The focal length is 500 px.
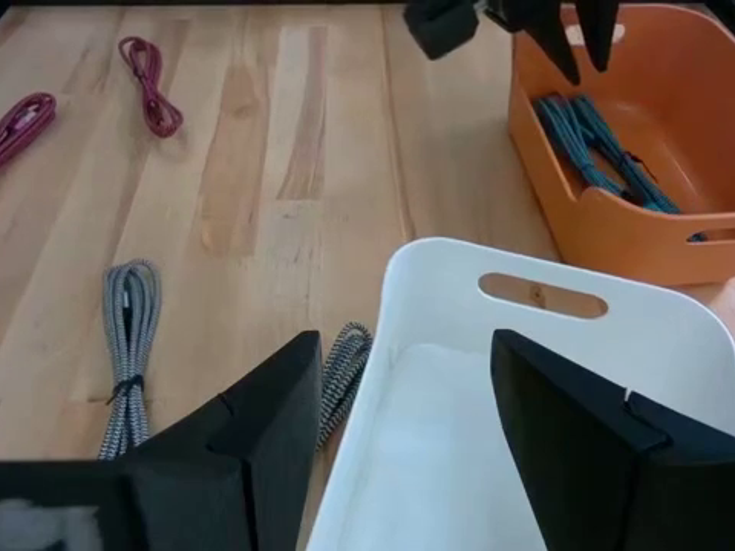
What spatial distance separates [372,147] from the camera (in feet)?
1.233

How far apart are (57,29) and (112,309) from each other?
1.162 feet

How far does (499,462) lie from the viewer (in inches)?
9.27

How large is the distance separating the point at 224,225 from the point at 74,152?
5.59 inches

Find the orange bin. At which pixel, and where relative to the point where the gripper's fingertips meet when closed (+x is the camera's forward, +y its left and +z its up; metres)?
(694, 153), offset (0.245, -0.224, 0.106)

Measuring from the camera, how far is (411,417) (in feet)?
0.820

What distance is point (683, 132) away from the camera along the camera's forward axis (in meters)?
0.365

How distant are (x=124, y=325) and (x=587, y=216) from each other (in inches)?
10.10

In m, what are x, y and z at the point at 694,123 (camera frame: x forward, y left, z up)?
(0.356, -0.237, 0.110)

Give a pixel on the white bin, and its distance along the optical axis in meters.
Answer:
(458, 406), 0.253 meters

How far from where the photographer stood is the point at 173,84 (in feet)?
1.381

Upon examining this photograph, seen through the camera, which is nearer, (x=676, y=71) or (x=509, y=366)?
(x=509, y=366)

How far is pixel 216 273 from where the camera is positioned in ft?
0.995

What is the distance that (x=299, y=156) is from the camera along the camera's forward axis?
36.8 centimetres

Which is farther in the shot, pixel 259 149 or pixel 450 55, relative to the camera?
pixel 450 55

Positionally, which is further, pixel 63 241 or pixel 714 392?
pixel 63 241

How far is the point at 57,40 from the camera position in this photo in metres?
0.462

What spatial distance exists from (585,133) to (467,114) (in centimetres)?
9.2

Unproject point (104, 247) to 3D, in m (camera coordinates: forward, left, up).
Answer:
(0.314, 0.165, 0.018)
